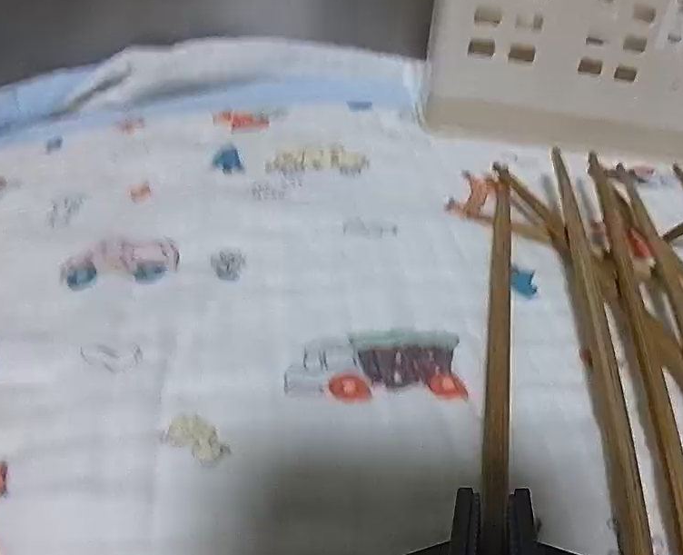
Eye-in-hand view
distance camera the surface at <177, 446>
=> Roughly 14.6 cm.
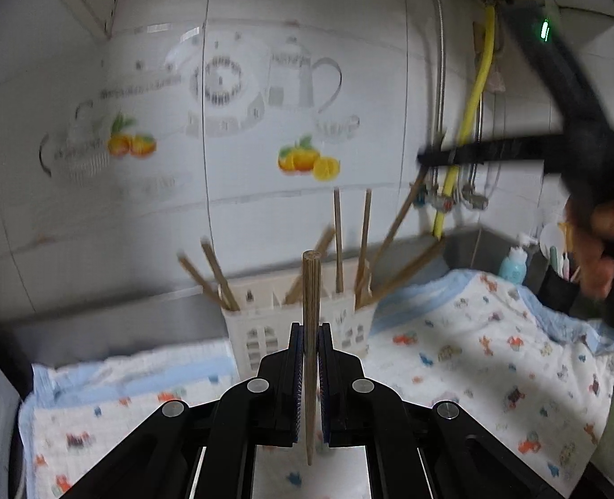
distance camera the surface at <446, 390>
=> Roughly 32.6 cm.
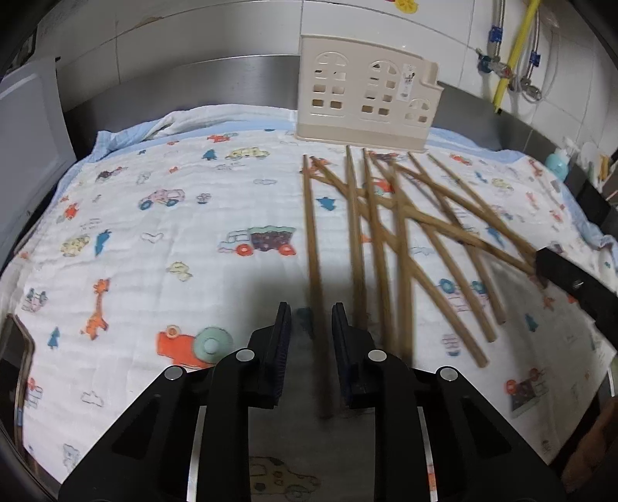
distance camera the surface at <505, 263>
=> Roughly 17.0 cm.
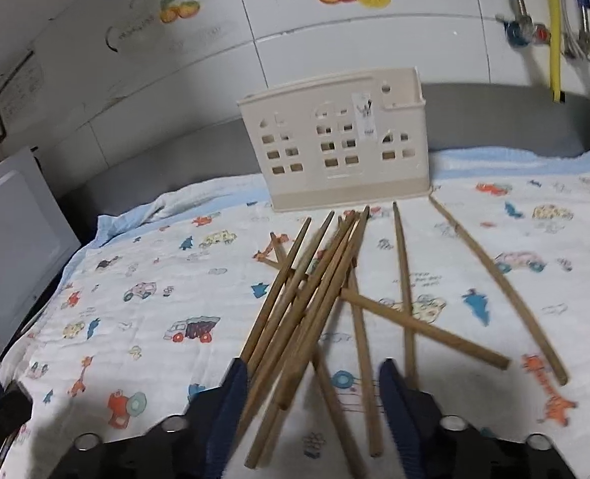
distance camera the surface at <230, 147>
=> Roughly 44.5 cm.
